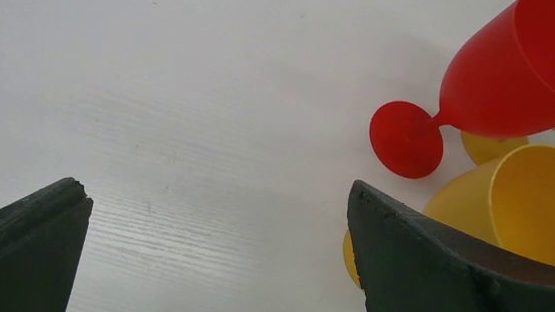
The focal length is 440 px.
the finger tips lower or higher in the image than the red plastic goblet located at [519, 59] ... lower
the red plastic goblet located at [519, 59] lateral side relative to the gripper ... right
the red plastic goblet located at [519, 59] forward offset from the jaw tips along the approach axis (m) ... 0.107
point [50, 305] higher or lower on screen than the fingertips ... lower
